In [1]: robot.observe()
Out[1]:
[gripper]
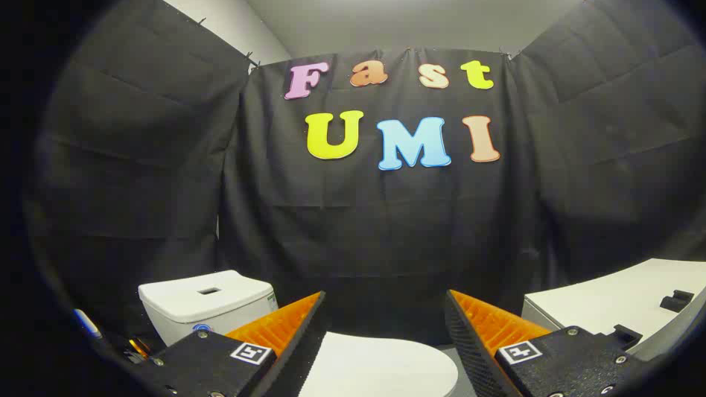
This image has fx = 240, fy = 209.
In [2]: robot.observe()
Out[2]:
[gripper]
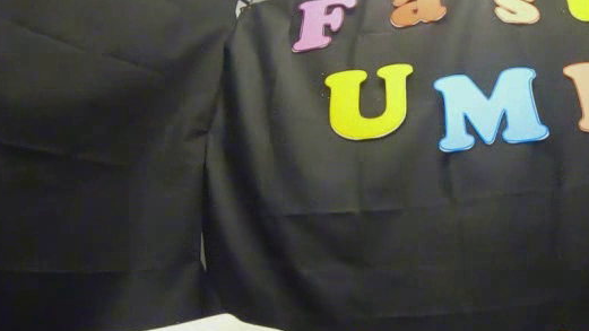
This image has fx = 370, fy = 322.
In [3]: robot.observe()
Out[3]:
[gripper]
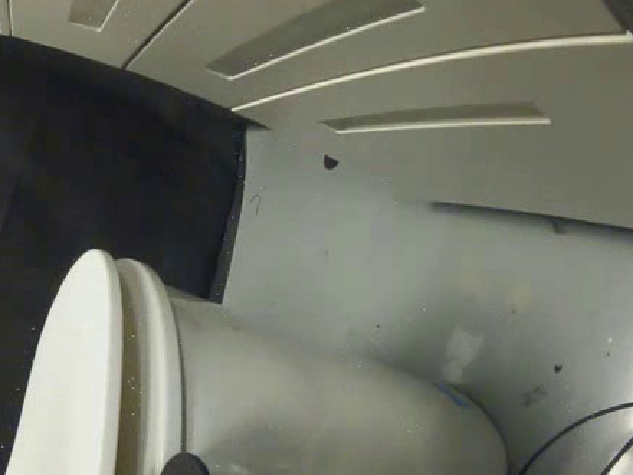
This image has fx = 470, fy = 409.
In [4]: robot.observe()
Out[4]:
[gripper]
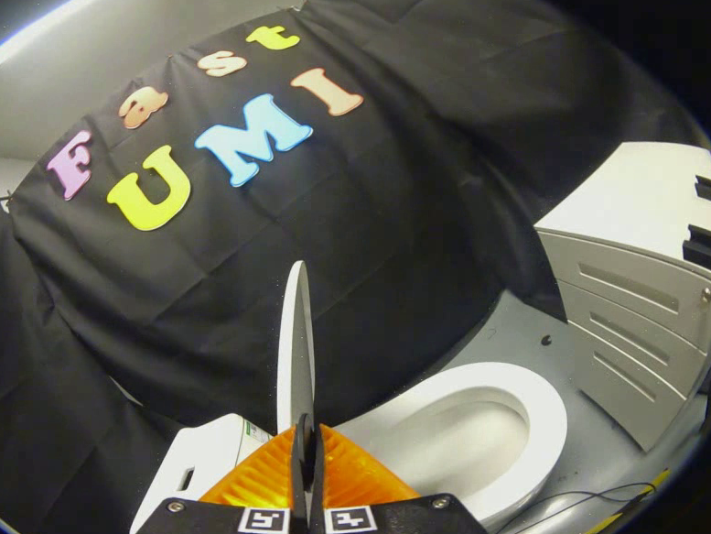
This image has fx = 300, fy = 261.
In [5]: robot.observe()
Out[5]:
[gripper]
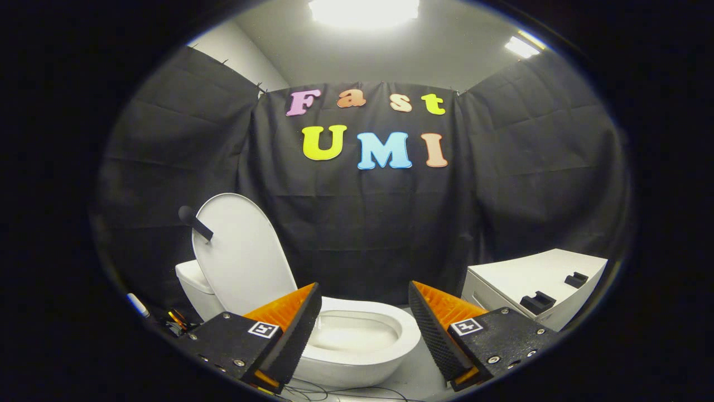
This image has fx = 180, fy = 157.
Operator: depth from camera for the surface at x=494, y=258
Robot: 37.4 inches
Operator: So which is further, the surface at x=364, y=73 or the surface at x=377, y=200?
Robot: the surface at x=364, y=73
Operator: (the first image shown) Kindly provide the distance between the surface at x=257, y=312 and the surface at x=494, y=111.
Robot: 58.8 inches
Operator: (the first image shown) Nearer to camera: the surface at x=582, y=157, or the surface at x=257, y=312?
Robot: the surface at x=257, y=312
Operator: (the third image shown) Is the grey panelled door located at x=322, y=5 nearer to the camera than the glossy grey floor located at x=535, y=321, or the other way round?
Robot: the grey panelled door
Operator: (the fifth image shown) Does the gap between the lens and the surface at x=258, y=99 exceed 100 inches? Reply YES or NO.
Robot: NO
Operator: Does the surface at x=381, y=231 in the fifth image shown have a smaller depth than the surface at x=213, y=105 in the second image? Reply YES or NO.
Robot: YES
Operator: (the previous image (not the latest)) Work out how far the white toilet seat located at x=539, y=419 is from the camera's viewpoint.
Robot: 11.9 inches
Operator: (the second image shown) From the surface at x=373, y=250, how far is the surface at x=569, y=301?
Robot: 25.7 inches
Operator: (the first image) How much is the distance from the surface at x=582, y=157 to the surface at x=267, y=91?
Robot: 68.6 inches
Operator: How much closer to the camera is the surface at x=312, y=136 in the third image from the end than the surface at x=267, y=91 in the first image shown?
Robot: 32.2 inches
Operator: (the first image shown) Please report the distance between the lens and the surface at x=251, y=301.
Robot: 20.7 inches
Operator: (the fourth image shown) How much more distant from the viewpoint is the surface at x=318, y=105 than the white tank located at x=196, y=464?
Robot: 25.9 inches
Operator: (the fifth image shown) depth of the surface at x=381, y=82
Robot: 46.0 inches
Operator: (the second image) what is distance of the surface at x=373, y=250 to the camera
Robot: 44.0 inches
